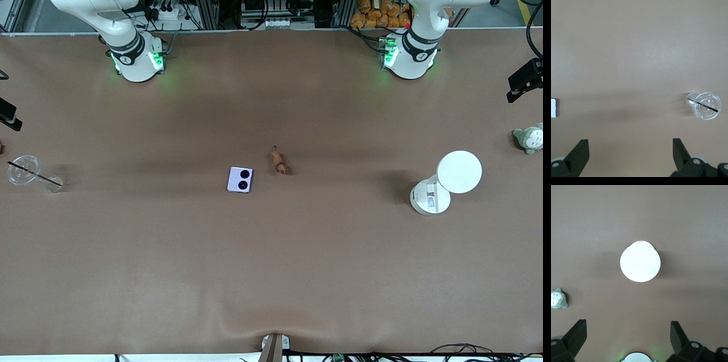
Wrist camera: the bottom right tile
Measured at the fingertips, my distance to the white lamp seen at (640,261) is 0.268 m.
